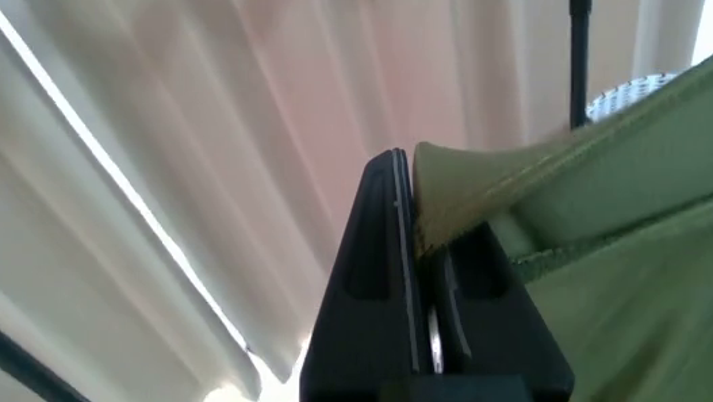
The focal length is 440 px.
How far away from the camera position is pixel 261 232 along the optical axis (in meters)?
0.81

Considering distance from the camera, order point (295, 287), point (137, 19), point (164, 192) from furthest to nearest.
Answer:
point (295, 287) > point (164, 192) > point (137, 19)

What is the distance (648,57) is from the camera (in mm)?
1029

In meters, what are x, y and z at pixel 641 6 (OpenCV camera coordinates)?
(0.640, -0.437, 0.932)

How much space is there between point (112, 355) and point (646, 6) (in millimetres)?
1314

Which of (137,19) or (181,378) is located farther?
(181,378)

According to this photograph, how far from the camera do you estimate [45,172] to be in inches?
24.24

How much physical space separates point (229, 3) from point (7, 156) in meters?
0.36

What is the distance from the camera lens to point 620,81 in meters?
1.03

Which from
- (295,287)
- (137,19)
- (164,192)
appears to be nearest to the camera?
(137,19)

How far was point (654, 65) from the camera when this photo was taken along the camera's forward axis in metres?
1.05

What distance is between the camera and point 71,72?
21.63 inches

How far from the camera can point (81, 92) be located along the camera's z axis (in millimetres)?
566

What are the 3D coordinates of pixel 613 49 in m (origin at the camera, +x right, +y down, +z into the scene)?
(0.591, -0.349, 0.966)

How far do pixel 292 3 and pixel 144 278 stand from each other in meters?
0.51

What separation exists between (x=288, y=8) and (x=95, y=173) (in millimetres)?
359

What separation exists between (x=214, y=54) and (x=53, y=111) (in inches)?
8.40

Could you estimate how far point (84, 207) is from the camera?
0.65m

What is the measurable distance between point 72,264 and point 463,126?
0.74 metres

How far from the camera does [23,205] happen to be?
642mm

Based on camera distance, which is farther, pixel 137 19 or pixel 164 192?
pixel 164 192

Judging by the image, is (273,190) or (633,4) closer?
(273,190)

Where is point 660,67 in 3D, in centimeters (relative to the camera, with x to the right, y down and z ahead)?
(77.7, -34.2, 106.7)
